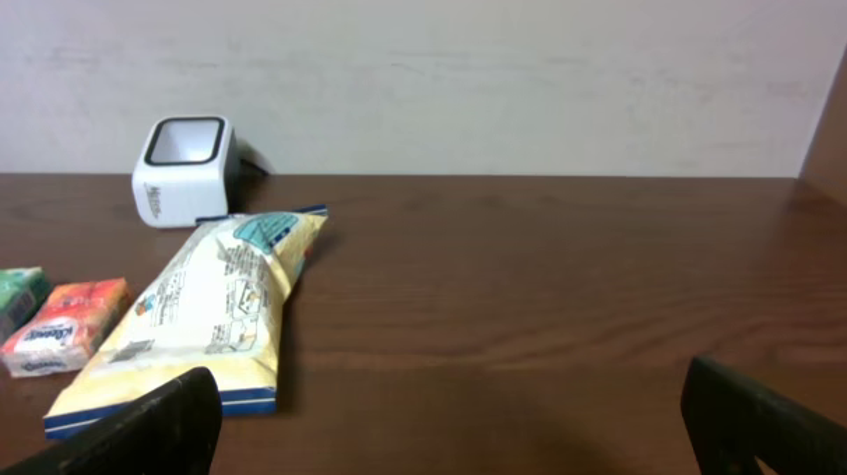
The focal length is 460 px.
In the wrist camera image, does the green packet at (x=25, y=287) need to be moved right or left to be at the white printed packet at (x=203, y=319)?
Right

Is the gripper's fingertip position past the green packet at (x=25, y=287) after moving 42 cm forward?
Yes

